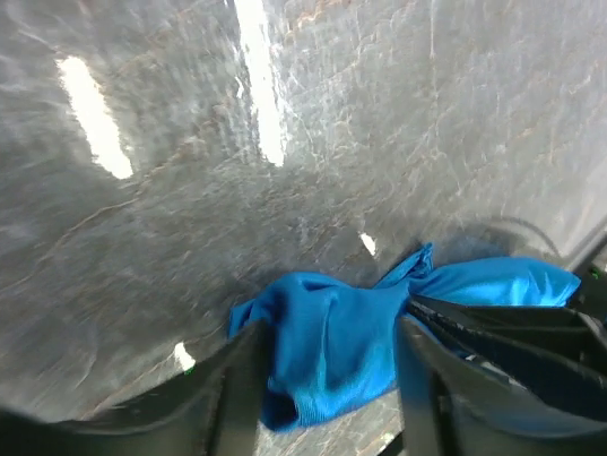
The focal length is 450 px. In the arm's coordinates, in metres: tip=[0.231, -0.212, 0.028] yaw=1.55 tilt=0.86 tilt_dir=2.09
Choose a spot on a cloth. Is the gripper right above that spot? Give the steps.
Cloth: pixel (332, 325)
Going straight down, the gripper lands at: (321, 323)
Error right in the picture ≈ 0.006 m
Error up in the picture ≈ -0.005 m
Picture right, in the arm's axes = (cos(yaw), sin(yaw)) = (cos(1.55), sin(1.55)) = (0.021, 1.000)
Picture up, in the arm's axes = (-sin(yaw), cos(yaw)) = (-1.000, 0.021)
Move = error right · picture right + error up · picture up = 0.006 · (0.021, 1.000) + (-0.005) · (-1.000, 0.021) = (0.005, 0.006) m
Goal = tip + move = (0.231, -0.212) + (0.005, 0.006) = (0.236, -0.206) m
Length of the move = √(0.005² + 0.006²) = 0.008 m
Lined up (within 0.02 m)? 0.008 < 0.02, so yes
